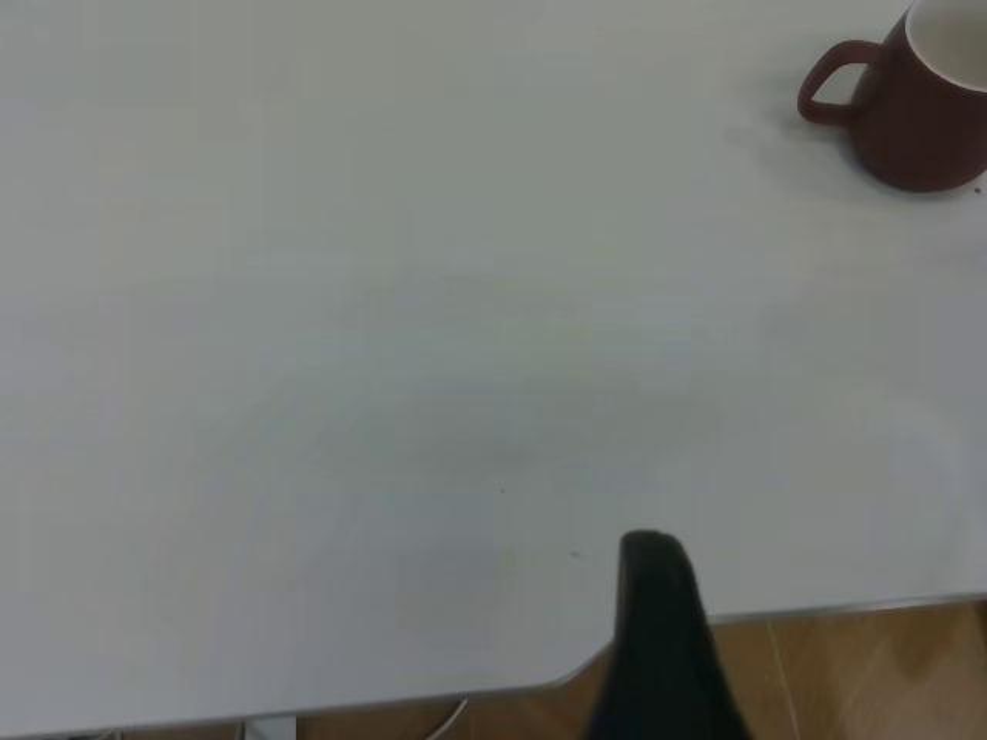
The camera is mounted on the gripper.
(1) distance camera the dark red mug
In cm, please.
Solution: 53.4
